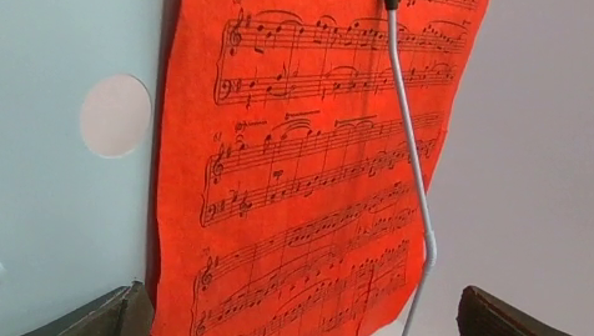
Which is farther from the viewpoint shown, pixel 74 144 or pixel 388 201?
pixel 388 201

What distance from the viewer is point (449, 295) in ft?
2.502

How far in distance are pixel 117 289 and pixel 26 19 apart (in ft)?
0.228

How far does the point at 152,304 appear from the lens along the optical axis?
0.521ft

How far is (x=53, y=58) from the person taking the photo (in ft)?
0.363

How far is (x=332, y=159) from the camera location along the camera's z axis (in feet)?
0.687

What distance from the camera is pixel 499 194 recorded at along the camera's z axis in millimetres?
696

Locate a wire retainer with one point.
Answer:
(417, 169)

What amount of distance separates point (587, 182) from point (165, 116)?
61.1 cm

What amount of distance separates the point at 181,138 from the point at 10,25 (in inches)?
2.08

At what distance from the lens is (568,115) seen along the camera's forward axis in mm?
627

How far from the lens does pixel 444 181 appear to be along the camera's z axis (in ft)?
2.456

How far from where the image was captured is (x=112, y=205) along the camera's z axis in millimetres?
136

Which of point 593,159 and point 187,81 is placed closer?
point 187,81

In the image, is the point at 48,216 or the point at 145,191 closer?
the point at 48,216

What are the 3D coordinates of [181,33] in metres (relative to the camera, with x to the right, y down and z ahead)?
(-0.028, -0.032, 0.135)

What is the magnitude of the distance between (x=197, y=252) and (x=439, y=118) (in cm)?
16.7

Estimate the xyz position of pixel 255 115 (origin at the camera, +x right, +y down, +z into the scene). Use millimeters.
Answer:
(-13, -16, 167)
